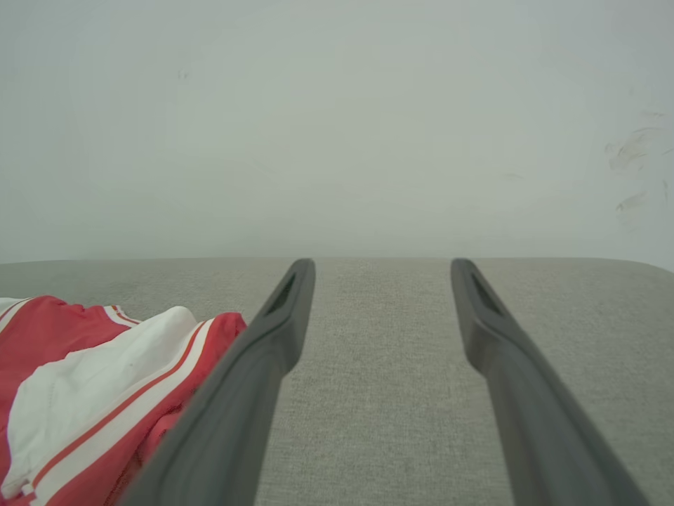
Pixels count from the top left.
The surface at column 69, row 64 is how far from the surface at column 541, row 285, in meters? Digits only.
0.846
Find the real distance, not the image one, between the surface at column 370, row 295 and the surface at column 437, row 109. Answer in meters. Digits only.
0.347
Please tell me the depth of the surface at column 541, row 285 as seen from the camera. Answer in meters. Digits only.
0.362
Can you tell how far the surface at column 459, row 392 is from the camera, in meters? Digits only.
0.244
Pick the nearer of the surface at column 370, row 295 and the surface at column 437, row 109.
surface at column 370, row 295
distance from camera to the surface at column 69, row 64, in meters? Digits only.
0.638
Let me know the depth of the surface at column 509, row 70. Answer in meters. Digits only.
0.487
Camera-to-surface at column 622, row 114 range, in meters? Digits only.
0.472
